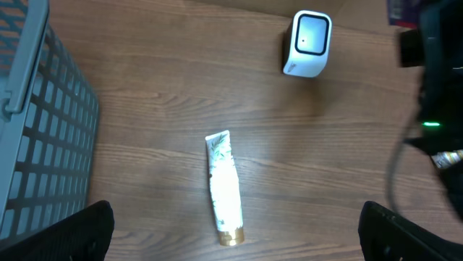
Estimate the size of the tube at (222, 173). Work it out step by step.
True span ≈ 21.1 cm
Edge pixels: (219, 133), (230, 245)
Span in the image = √((230 - 219)² + (245 - 133)²) = 113 px
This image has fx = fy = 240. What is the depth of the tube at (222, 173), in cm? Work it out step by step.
Depth = focal length · true span / span in the image = 240 · 21.1 / 113 = 44.8 cm
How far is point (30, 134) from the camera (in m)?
0.251
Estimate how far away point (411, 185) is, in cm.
54.7
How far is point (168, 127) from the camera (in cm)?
50.3
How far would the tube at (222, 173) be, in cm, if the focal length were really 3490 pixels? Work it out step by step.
Depth = focal length · true span / span in the image = 3490 · 21.1 / 113 = 651.7 cm
